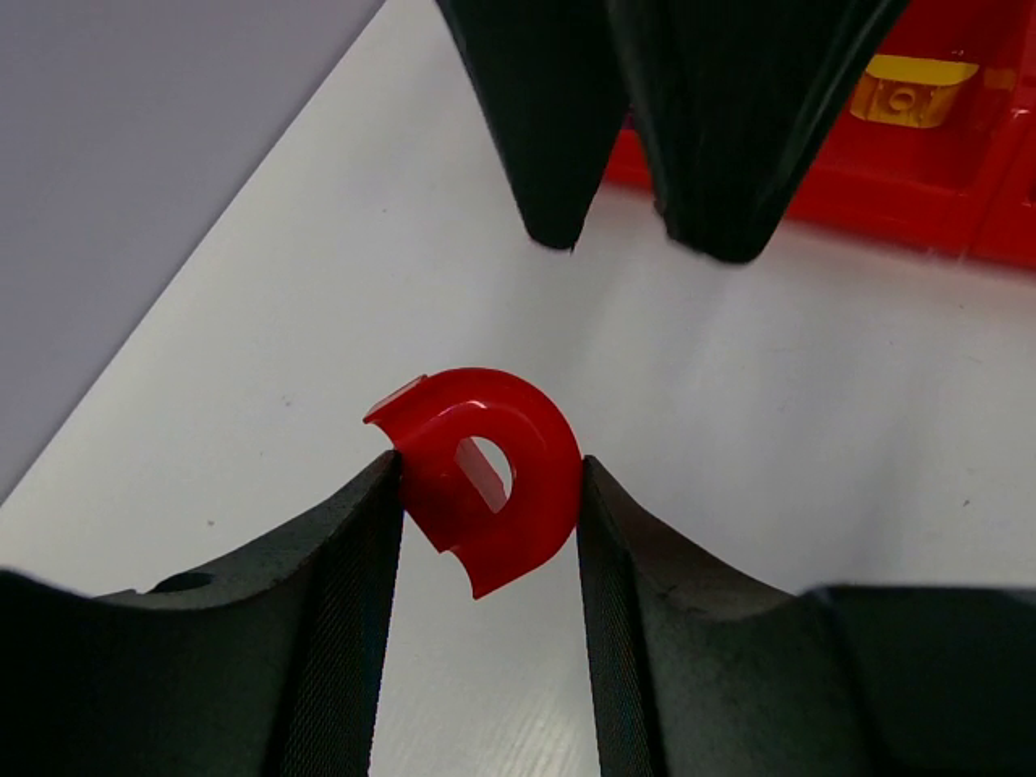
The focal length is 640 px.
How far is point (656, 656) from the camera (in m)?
0.066
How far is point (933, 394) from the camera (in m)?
0.313
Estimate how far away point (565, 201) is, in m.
0.170
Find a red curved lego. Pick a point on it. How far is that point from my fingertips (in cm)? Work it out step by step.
Where the fingertips would meet: at (490, 468), depth ≈ 14.9 cm
Red curved lego: at (486, 486), depth ≈ 14.2 cm
Forward = object depth - fingertip depth = 14.2 - 14.9 = -0.7 cm
Right of the fingertips ≈ -0.1 cm
Down from the fingertips ≈ 0.3 cm
Distance = sqrt(forward^2 + right^2 + down^2) = sqrt((-0.7)^2 + (-0.1)^2 + 0.3^2) = 0.8 cm
